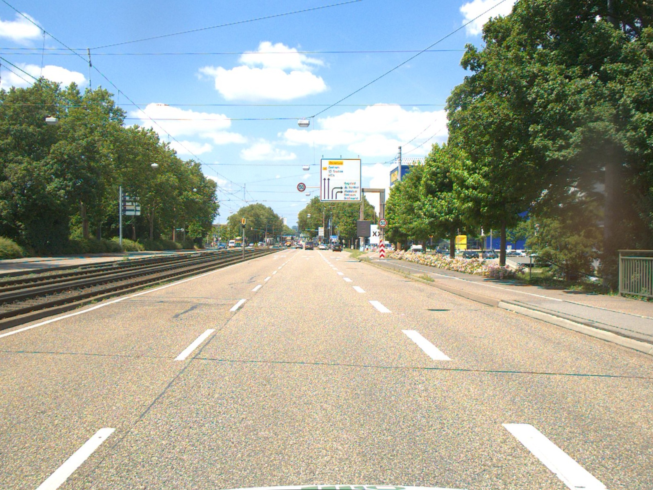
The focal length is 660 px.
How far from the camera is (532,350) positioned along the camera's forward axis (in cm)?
895

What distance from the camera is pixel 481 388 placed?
6.59 metres

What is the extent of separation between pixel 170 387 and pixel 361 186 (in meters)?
50.1

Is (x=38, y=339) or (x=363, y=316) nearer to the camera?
(x=38, y=339)

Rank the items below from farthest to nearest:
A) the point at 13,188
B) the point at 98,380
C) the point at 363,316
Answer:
1. the point at 13,188
2. the point at 363,316
3. the point at 98,380

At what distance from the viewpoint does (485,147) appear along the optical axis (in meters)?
22.8

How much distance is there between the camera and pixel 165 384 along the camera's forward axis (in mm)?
6545

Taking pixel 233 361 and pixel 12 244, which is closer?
pixel 233 361

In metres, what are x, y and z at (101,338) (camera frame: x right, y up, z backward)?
(-3.24, -1.28, -9.46)

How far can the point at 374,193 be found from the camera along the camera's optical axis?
5583 centimetres

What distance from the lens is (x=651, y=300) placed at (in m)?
15.4

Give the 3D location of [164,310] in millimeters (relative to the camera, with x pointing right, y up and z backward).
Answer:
(-3281, -1264, -13294)

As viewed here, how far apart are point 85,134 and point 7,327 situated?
49.6m

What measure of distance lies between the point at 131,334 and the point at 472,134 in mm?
14951

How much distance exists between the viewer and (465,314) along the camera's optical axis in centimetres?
1349

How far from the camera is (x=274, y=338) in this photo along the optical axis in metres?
9.72

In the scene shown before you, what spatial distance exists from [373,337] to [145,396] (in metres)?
4.50

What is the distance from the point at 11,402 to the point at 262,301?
32.8 ft

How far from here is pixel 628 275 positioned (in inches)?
690

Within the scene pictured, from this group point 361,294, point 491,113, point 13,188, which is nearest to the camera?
point 361,294

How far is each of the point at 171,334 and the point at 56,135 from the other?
53364 mm

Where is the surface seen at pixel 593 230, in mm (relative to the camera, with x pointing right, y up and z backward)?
(8982, 460, -22264)

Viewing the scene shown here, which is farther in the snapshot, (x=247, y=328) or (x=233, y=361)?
(x=247, y=328)
